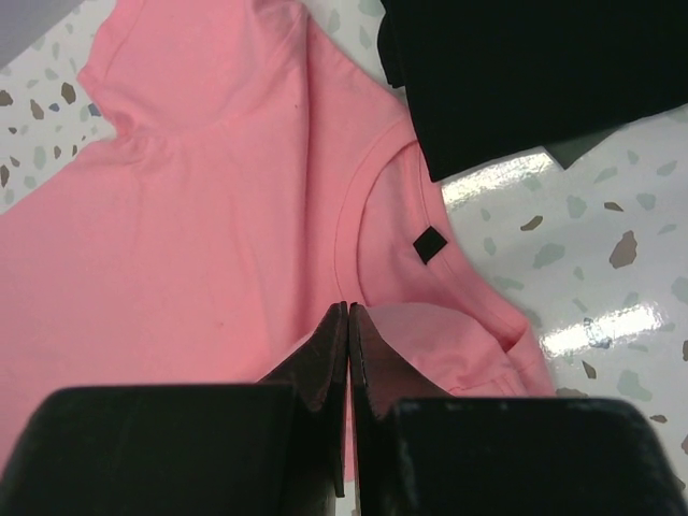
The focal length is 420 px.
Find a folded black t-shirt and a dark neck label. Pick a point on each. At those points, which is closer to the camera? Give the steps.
Folded black t-shirt: pixel (527, 65), depth ≈ 22.5 cm
Dark neck label: pixel (428, 245), depth ≈ 27.7 cm
Comparison: 22.5 < 27.7
Closer: folded black t-shirt
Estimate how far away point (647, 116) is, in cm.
23.5
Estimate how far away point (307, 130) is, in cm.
28.7
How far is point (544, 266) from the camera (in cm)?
26.1
